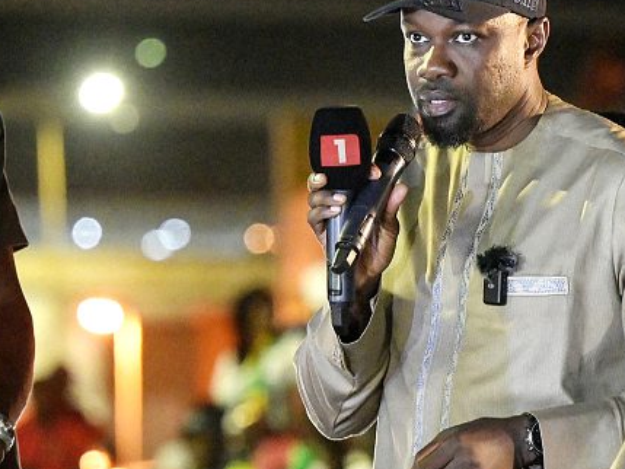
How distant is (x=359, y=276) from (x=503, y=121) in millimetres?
628

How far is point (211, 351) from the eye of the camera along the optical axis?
2941 inches

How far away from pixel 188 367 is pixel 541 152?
67363 mm

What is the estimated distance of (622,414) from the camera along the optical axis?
371 inches

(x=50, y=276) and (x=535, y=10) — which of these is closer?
(x=535, y=10)

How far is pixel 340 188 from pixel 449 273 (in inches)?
26.7

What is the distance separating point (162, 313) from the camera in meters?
77.3

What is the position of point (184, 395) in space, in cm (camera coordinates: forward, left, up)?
(7759, 211, -265)

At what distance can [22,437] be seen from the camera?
29.4 meters

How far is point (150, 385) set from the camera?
78223mm

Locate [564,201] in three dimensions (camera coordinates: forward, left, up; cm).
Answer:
(983, -53, 7)

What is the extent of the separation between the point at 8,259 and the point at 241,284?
6530cm

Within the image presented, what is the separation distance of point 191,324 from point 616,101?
41421 millimetres

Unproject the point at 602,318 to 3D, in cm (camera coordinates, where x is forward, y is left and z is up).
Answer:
(976, -60, -17)

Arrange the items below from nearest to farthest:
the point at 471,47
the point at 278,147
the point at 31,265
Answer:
the point at 471,47
the point at 278,147
the point at 31,265

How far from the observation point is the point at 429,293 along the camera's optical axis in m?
10.0

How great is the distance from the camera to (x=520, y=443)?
9.26 metres

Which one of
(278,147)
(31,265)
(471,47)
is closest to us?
(471,47)

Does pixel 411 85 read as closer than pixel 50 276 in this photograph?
Yes

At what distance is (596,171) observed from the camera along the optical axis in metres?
9.86

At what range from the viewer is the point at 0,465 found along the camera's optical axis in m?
10.3

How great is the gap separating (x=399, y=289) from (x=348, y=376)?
257mm

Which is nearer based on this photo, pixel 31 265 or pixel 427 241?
pixel 427 241
